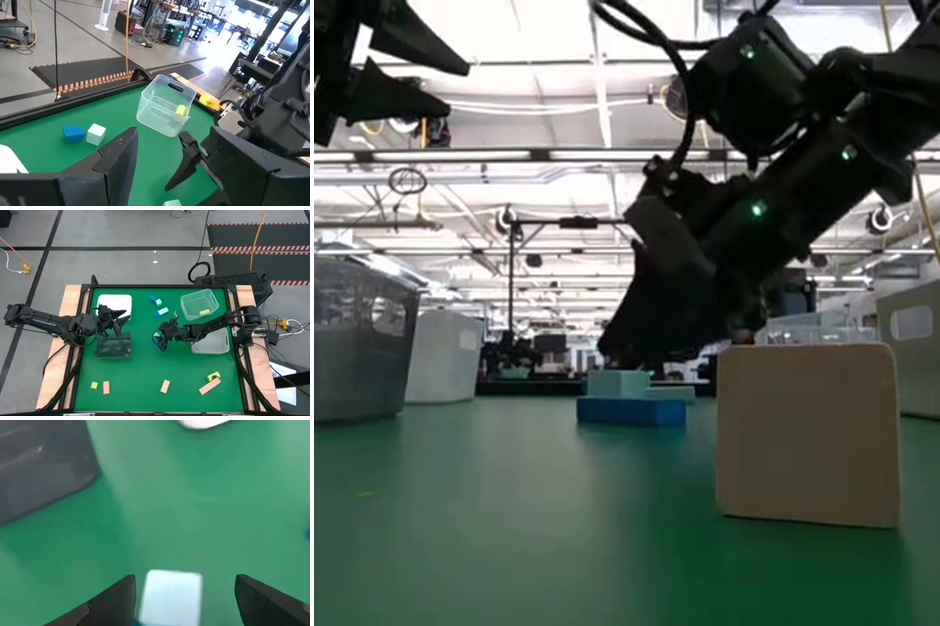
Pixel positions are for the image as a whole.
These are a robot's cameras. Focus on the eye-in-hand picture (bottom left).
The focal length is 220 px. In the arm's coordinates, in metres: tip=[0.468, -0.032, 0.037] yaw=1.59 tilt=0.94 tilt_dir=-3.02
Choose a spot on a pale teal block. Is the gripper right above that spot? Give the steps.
Pale teal block: pixel (171, 602)
Spot straight below the gripper: (185, 589)
Offset right in the picture ≈ -0.007 m
Offset up in the picture ≈ -0.007 m
Picture right, in the arm's axes = (cos(yaw), sin(yaw)) = (cos(1.59), sin(1.59)) = (-0.019, 1.000)
Picture up, in the arm's axes = (-sin(yaw), cos(yaw)) = (-1.000, -0.019)
Move = offset right × picture right + offset up × picture up = -0.007 × (-0.019, 1.000) + (-0.007) × (-1.000, -0.019) = (0.007, -0.007) m
Target = tip + move = (0.468, -0.032) + (0.007, -0.007) = (0.475, -0.039) m
Distance to move = √(0.007² + (-0.007)²) = 0.010 m
Lined up (within 0.02 m)? 0.010 < 0.02, so yes
